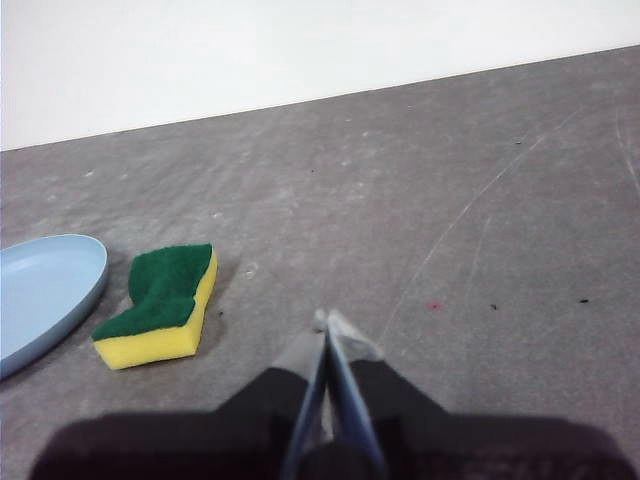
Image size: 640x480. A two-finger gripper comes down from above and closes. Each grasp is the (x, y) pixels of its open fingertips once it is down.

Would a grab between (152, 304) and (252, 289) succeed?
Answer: No

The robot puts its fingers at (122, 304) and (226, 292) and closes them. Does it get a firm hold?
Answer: Yes

